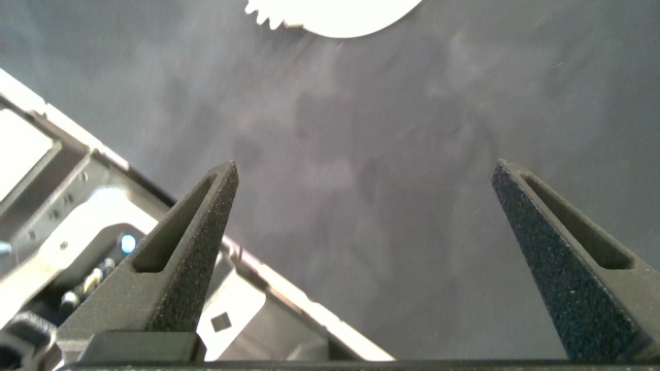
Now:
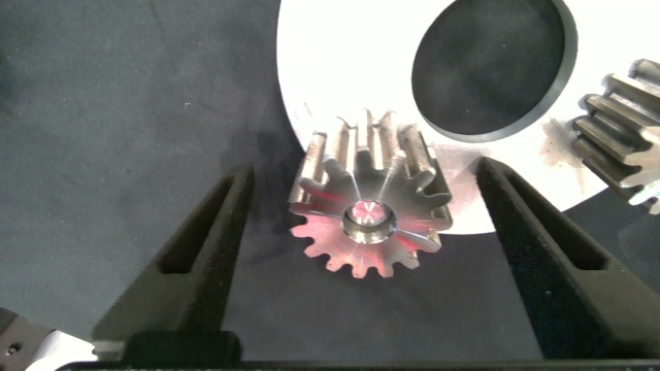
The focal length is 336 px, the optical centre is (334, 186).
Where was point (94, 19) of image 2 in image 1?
out of view
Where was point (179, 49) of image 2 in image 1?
out of view
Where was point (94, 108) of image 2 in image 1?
out of view
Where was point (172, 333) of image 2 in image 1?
on the gripper
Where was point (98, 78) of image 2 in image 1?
out of view
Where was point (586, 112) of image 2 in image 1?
out of view
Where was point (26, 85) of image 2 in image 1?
out of view
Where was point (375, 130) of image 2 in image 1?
out of view
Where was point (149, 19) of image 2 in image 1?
out of view
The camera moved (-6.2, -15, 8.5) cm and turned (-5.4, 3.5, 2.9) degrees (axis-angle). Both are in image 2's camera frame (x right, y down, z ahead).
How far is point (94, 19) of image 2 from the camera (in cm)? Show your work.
Match in image 1: out of view, so can't triangulate
Estimated depth ≈ 11.4 cm
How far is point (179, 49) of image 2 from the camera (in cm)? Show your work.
Match in image 1: out of view, so can't triangulate
Estimated depth ≈ 11.7 cm
